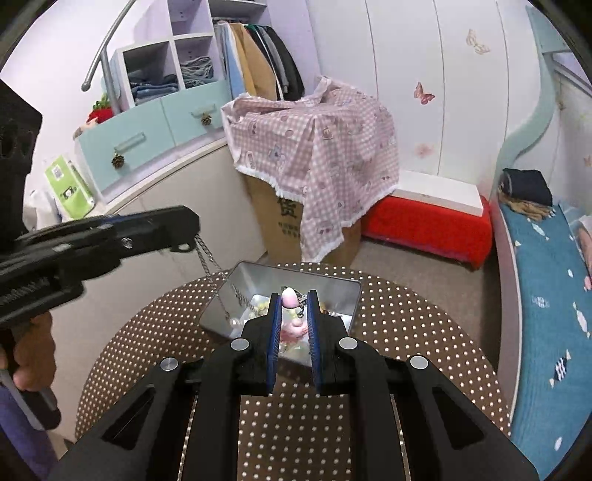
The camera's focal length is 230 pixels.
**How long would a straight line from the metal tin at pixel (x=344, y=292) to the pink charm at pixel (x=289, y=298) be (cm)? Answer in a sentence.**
distance from the metal tin at pixel (x=344, y=292) to the pink charm at pixel (x=289, y=298) is roughly 11.9 cm

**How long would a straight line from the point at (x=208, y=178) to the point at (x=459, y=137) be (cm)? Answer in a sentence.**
distance from the point at (x=208, y=178) to the point at (x=459, y=137) is roughly 134.8 cm

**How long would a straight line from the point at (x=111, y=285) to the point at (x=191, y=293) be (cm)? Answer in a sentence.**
distance from the point at (x=111, y=285) to the point at (x=191, y=293) is roughly 57.3 cm

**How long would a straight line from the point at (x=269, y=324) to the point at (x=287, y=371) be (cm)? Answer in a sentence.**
distance from the point at (x=269, y=324) to the point at (x=287, y=371) is roughly 13.3 cm

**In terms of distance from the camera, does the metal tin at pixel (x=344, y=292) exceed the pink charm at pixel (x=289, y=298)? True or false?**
True.

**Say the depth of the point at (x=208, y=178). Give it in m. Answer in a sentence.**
Relative to the camera, the point at (x=208, y=178) sits at a depth of 0.891 m.

